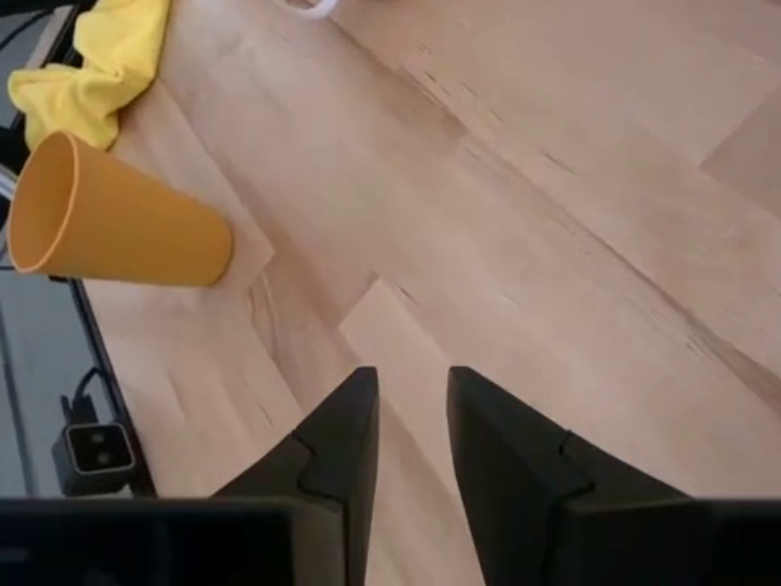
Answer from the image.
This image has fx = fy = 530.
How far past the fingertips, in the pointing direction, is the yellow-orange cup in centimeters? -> approx. 20cm
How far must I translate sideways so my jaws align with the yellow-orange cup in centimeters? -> left: 16cm
